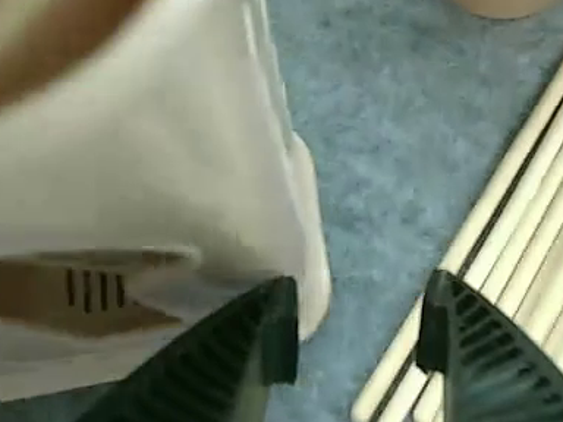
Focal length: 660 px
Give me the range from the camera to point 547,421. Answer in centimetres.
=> 8.9 centimeters
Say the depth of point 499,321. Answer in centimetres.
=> 11.2 centimeters
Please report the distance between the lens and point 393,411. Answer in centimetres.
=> 18.6 centimeters
